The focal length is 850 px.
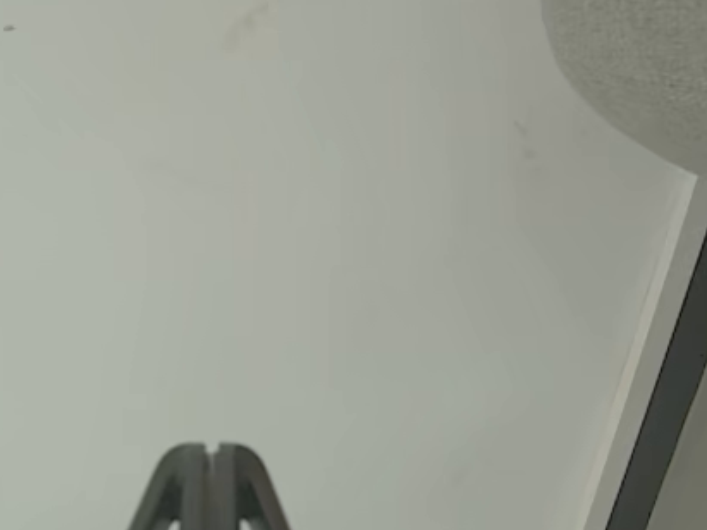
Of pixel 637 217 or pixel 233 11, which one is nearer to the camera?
pixel 233 11

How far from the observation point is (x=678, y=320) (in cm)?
74.7

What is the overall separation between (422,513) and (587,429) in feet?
0.545

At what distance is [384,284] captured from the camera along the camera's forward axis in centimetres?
69.8

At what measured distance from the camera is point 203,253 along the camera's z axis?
0.660m

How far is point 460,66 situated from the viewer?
66.5 cm

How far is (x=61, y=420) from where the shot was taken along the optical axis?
67.0 centimetres

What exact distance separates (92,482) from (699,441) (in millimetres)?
545

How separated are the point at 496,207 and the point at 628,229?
11.6cm

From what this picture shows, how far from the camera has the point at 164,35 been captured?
611mm

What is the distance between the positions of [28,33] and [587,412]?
1.825 ft

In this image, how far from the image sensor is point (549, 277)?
2.385ft

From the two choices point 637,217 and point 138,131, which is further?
point 637,217

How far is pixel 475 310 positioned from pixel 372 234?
0.371ft

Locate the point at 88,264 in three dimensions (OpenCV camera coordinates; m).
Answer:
(-0.207, -0.002, 0.642)

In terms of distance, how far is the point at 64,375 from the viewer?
2.164 ft

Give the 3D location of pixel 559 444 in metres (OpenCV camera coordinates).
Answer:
(0.187, 0.165, 0.776)

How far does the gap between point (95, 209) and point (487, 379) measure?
361 millimetres

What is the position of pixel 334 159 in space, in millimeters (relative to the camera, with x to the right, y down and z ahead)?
(-16, -79, 662)

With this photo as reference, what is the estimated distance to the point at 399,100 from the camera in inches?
26.03
